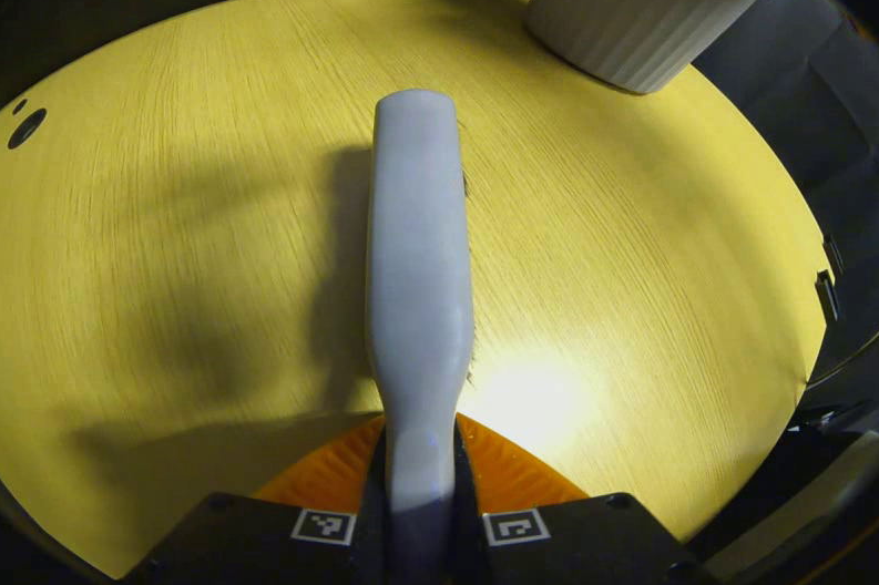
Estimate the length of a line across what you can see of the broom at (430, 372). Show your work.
True span ≈ 2.9 cm
Edges: (375, 376), (467, 371)
Span in the image = √((467 - 375)² + (376 - 371)²) = 92 px
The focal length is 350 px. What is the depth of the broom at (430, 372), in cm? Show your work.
Distance from the camera = focal length · true span / span in the image = 350 · 2.9 / 92 = 11.0 cm
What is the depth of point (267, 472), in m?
0.127
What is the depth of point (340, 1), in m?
0.260
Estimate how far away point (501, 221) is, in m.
0.195
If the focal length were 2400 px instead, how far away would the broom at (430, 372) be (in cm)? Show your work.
Distance from the camera = focal length · true span / span in the image = 2400 · 2.9 / 92 = 75.7 cm
